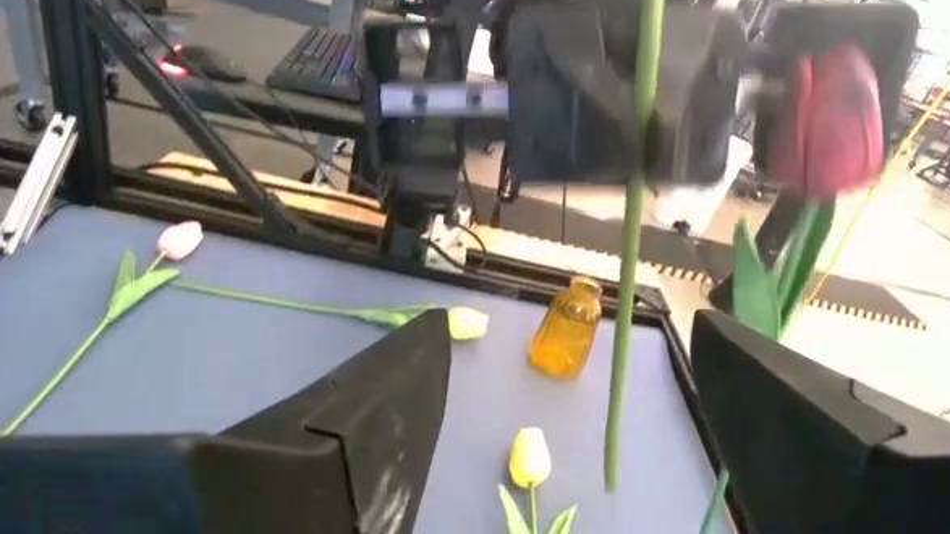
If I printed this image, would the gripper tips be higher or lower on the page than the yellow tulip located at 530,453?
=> Higher.
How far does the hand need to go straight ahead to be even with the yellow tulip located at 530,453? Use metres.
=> 0.260m.
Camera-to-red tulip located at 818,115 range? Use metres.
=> 0.172m.
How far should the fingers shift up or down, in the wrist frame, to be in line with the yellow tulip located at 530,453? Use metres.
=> Down: 0.271m.
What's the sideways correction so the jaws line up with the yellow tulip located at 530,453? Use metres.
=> Left: 0.007m.
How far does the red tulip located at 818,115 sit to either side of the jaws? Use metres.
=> Right: 0.086m.
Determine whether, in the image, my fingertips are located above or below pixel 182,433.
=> Above.
